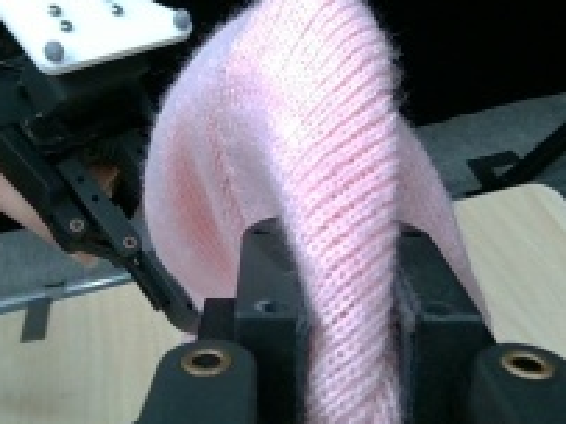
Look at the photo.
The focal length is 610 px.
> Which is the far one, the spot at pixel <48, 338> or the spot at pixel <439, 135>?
The spot at pixel <439, 135>
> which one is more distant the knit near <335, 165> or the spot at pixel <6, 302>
The spot at pixel <6, 302>
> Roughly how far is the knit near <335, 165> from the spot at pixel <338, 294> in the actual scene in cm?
1.8cm
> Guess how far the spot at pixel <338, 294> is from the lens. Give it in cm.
8.4cm
